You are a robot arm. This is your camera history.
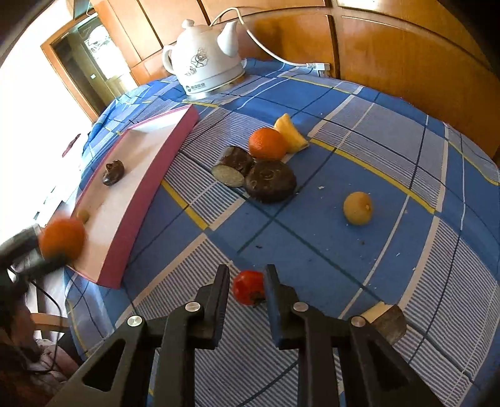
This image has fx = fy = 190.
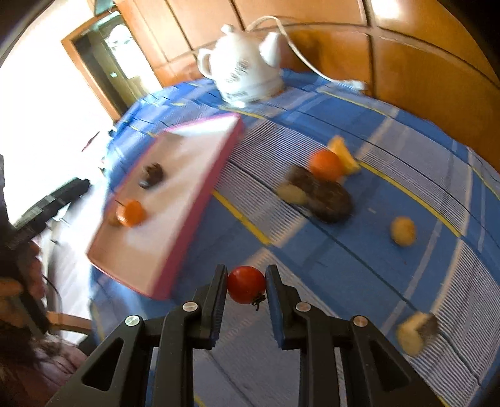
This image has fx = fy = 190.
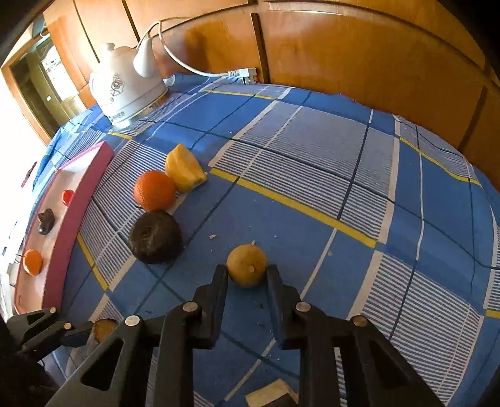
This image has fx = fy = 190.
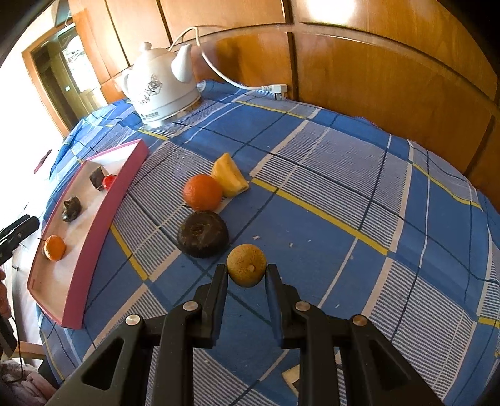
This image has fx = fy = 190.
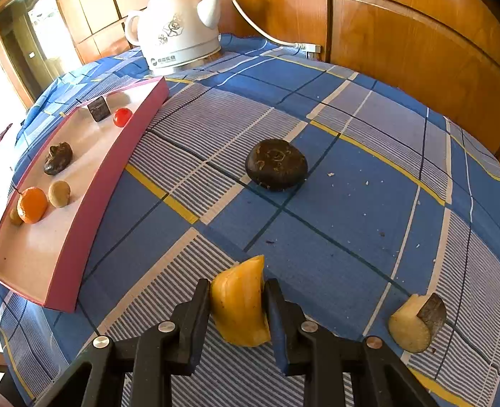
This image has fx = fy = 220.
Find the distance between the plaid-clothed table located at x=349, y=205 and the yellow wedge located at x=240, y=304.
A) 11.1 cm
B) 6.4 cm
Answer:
A)
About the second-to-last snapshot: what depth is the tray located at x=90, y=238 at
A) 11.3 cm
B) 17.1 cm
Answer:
B)
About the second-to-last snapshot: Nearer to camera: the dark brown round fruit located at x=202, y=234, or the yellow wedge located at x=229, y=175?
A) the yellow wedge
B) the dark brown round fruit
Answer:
B)
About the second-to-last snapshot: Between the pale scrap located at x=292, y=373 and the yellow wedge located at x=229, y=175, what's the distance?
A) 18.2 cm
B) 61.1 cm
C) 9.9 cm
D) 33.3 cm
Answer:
A)
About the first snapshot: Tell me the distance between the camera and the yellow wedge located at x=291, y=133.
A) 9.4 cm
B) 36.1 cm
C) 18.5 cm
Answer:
C)
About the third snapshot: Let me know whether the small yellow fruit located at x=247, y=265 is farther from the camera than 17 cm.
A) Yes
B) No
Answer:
B)
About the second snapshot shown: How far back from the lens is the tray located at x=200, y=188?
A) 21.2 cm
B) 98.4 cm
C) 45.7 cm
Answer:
A)
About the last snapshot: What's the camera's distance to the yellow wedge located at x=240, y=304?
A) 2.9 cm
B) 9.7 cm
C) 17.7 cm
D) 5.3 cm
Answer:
B)
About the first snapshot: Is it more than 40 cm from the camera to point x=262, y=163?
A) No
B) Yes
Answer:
A)
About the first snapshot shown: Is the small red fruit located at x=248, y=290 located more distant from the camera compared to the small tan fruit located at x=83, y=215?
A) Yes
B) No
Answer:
B)
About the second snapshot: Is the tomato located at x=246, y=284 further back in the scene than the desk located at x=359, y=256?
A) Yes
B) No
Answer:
B)
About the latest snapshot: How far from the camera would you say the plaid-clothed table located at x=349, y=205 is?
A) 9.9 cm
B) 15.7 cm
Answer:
B)
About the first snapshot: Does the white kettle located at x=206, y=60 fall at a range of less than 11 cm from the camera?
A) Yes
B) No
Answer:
B)
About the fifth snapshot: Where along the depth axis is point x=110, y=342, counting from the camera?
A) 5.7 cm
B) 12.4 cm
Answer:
A)
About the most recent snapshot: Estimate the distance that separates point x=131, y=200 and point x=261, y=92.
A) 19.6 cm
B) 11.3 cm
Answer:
A)
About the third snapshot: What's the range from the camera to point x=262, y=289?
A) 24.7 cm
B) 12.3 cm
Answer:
B)
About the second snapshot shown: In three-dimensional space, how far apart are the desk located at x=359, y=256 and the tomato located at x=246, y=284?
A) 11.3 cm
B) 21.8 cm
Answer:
A)
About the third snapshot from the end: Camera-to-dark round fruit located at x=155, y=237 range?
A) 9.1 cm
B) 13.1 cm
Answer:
B)
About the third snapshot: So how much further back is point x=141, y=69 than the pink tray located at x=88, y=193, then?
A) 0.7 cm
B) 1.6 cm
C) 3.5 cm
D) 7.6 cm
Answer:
C)
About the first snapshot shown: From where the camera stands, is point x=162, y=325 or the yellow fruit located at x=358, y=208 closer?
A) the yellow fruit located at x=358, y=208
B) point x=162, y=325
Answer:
B)
